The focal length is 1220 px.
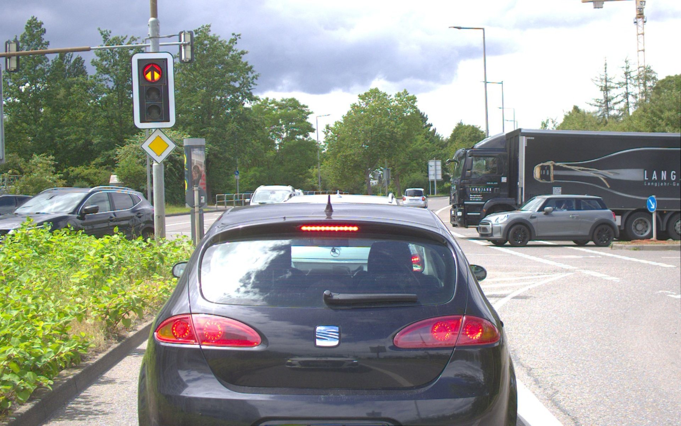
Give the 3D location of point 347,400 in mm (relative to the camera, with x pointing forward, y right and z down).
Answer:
(4991, 39, 783)

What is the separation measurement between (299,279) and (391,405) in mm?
1795

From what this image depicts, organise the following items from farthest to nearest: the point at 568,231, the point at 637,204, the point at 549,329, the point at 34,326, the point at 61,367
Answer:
the point at 637,204 → the point at 568,231 → the point at 549,329 → the point at 34,326 → the point at 61,367

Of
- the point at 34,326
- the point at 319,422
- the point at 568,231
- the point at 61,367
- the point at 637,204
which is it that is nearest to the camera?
the point at 319,422

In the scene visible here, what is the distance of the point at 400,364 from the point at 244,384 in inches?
26.3

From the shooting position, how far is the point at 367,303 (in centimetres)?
568

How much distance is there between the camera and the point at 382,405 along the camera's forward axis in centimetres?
503

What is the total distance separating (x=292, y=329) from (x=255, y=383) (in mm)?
270

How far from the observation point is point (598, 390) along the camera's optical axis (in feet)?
31.0

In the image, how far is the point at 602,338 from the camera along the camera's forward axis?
12.8 meters

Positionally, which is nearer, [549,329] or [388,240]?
[388,240]

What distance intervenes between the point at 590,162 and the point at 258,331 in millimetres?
33920

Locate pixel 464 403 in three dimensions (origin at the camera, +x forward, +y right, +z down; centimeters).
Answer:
(508, 53, 81)

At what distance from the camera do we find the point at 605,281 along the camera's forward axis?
20733 millimetres

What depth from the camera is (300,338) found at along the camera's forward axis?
203 inches

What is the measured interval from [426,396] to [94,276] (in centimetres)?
806

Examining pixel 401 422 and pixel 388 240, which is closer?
pixel 401 422

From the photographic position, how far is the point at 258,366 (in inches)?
204

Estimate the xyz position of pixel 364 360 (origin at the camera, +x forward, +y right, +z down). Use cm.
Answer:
(505, 11, 63)

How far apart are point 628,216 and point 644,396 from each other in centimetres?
2537

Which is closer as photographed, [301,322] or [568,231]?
[301,322]

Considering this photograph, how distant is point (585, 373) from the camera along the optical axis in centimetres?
1034

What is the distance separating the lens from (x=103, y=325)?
10.9 m
